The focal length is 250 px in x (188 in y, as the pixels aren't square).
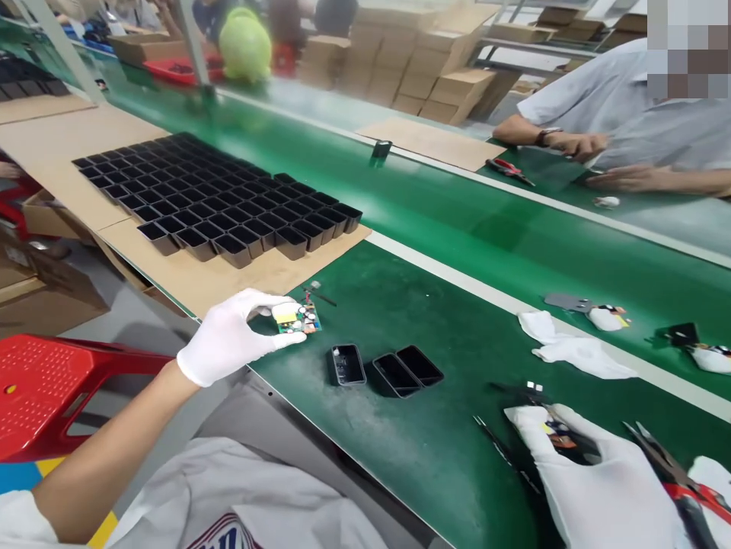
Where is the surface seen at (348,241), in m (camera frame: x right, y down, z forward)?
(-0.035, -0.084, 0.490)

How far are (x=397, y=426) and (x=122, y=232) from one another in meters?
0.60

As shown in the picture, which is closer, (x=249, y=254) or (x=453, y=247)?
(x=249, y=254)

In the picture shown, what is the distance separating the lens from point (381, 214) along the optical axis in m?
0.64

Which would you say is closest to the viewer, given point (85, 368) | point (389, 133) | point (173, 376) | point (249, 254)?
point (173, 376)

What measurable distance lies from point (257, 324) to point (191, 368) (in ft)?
0.42

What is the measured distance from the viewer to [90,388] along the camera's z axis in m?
0.46

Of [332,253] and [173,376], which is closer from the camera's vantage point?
[173,376]

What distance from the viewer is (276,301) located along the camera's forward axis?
287 mm

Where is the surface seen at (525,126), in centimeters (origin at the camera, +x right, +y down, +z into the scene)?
(47.6, -61.3, 93.9)

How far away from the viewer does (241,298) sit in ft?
0.89

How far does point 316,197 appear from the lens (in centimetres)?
47.9

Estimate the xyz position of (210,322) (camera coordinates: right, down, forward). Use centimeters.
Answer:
(-16.7, 7.0, 24.5)

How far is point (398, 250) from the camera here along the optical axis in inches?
20.02

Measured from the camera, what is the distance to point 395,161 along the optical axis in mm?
759

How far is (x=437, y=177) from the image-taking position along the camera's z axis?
73.5 centimetres

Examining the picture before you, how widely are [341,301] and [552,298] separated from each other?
356mm

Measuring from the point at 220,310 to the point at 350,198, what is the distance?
52.9 cm

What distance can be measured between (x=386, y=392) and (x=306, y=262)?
0.28 metres

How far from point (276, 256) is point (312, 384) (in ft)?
0.88

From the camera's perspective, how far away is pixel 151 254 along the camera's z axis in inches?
14.42

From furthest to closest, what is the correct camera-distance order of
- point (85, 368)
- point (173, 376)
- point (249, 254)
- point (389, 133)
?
1. point (389, 133)
2. point (85, 368)
3. point (249, 254)
4. point (173, 376)

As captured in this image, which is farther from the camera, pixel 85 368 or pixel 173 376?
pixel 85 368
